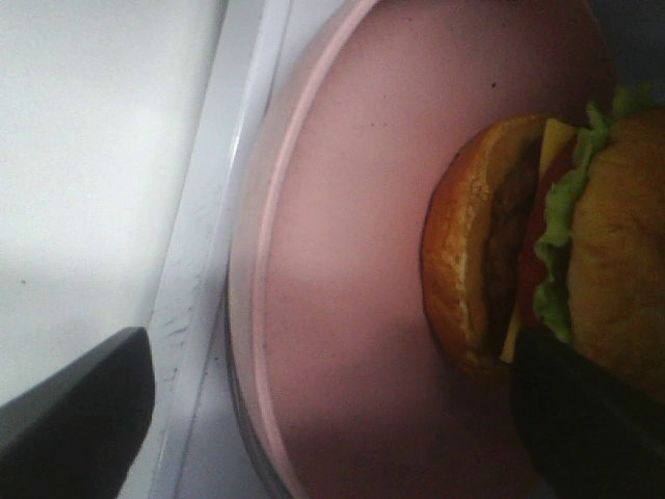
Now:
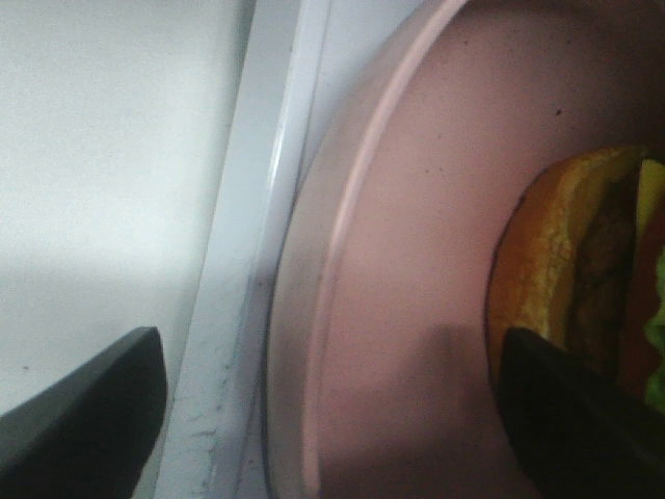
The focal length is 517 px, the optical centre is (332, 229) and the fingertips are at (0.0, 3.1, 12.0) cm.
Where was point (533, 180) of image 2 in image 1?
[467, 141]
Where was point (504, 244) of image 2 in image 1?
[438, 192]
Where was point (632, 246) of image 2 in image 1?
[535, 188]
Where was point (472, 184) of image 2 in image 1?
[414, 141]
